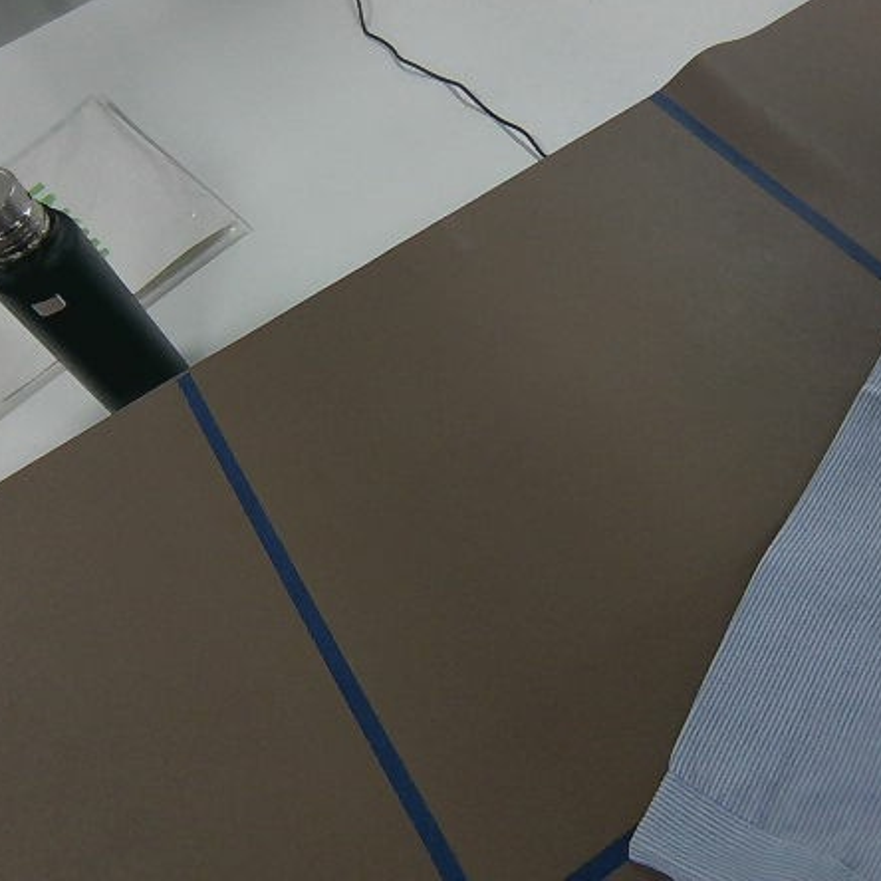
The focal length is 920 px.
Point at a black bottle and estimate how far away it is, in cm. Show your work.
Position in the image: (38, 260)
Endpoints: (18, 318), (98, 255)
Apparent size = √((98 − 18)² + (318 − 255)²) = 102 px
Physical size ≈ 6.5 cm
Depth = focal length × physical size ÷ apparent size = 920 × 6.5 ÷ 102 = 58.6 cm
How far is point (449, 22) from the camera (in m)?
0.951
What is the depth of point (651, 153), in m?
0.661
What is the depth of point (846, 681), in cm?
45.3
